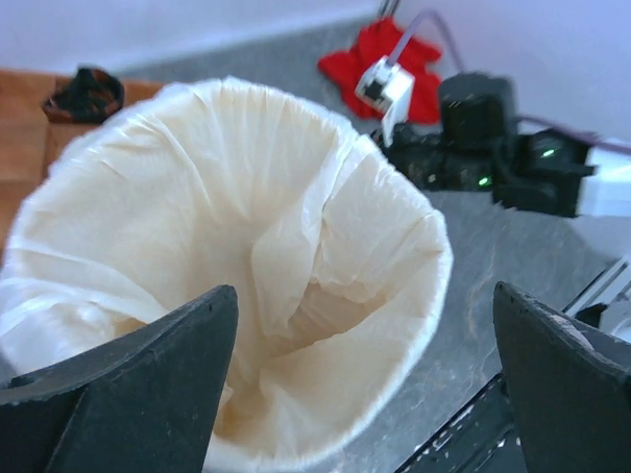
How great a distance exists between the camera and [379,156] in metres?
0.365

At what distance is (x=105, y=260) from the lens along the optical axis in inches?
12.99

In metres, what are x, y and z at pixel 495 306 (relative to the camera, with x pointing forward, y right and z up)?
(0.139, 0.058, -0.023)

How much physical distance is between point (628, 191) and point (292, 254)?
295 mm

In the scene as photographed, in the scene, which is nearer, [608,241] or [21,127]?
[21,127]

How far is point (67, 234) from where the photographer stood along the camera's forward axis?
303mm

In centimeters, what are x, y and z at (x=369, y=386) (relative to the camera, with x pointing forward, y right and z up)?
(27.8, 3.4, -9.3)

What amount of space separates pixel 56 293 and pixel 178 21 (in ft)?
1.999

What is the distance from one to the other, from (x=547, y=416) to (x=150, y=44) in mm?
806

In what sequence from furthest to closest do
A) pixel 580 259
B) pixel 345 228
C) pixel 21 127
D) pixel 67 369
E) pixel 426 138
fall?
pixel 580 259, pixel 21 127, pixel 426 138, pixel 345 228, pixel 67 369

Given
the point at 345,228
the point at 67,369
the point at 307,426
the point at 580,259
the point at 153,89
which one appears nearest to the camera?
the point at 67,369

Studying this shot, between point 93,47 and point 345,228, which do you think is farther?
point 93,47

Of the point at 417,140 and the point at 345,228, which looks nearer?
the point at 345,228

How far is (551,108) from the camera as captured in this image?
2.564 feet

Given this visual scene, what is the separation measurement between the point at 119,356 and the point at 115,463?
19mm

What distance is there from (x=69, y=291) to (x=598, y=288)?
0.796 m

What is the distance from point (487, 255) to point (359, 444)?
368mm

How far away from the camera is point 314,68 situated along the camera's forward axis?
840mm

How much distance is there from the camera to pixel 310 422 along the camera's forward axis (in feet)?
0.884

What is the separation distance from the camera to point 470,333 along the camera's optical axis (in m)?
0.648

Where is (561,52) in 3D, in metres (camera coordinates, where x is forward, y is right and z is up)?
(0.728, 0.424, 0.318)

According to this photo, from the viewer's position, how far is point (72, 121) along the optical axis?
1.978 ft

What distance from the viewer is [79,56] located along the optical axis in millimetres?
705
